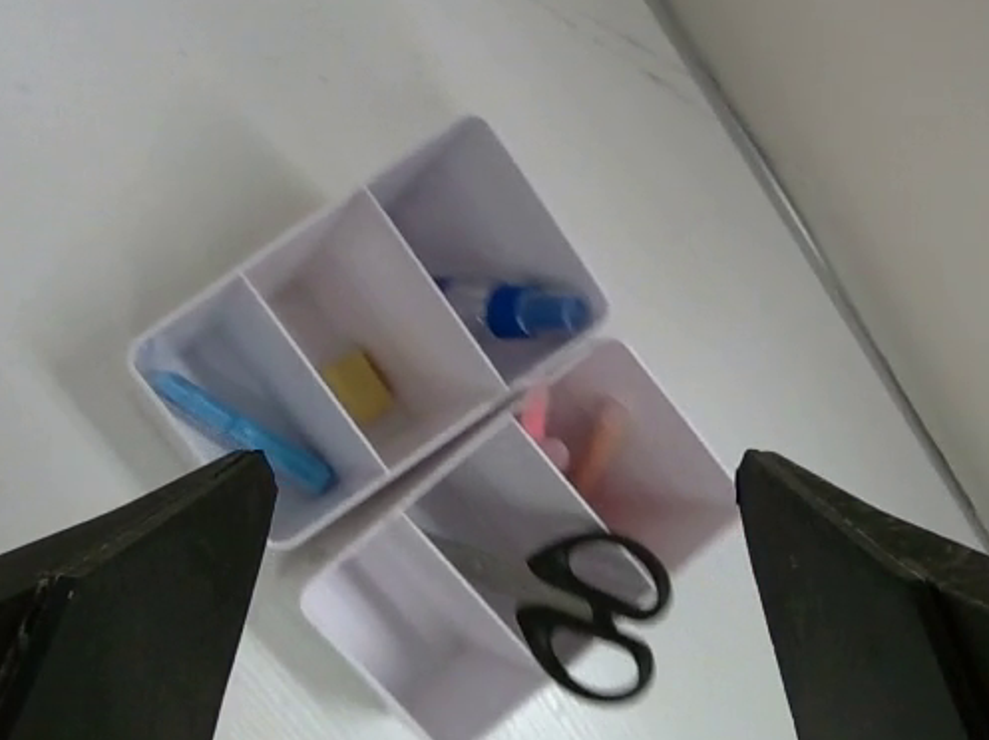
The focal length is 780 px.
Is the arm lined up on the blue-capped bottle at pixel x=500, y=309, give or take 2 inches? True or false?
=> false
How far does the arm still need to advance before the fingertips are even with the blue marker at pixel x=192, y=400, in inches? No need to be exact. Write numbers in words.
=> five inches
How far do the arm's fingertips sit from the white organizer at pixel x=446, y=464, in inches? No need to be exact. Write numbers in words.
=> six inches
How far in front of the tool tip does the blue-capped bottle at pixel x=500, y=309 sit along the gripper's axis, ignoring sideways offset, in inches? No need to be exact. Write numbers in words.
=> six inches
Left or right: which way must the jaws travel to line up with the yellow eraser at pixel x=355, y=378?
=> left
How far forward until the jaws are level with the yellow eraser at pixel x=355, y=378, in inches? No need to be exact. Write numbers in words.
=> six inches
